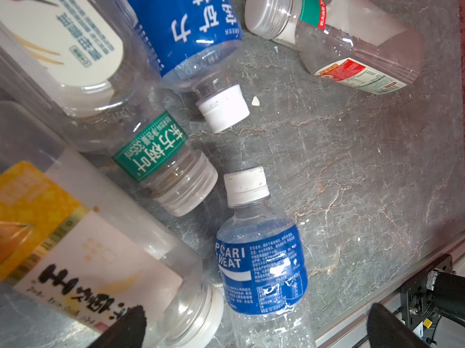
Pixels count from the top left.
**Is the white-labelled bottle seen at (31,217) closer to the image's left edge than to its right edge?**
yes

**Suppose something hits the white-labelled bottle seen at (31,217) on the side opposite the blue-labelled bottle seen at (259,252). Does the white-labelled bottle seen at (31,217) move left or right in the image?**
right

